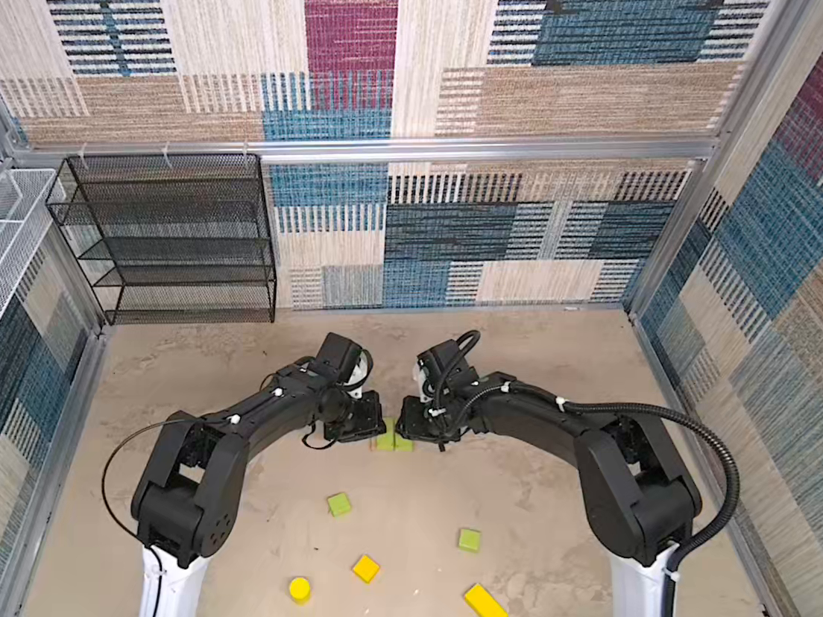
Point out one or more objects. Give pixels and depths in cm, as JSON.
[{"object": "long yellow block", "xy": [478, 597], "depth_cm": 84.6}, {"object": "black wire shelf rack", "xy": [159, 241], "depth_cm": 112.6}, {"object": "small yellow square block", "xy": [366, 568], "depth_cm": 87.3}, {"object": "yellow cylinder block", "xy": [301, 591], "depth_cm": 83.5}]
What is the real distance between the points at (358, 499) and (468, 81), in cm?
69.3
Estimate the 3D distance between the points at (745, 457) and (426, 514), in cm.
54.5
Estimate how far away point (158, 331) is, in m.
1.213
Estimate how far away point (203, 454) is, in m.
0.601
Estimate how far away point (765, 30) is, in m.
0.833
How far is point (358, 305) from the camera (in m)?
1.261
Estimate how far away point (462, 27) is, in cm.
82.2
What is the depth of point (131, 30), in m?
0.815
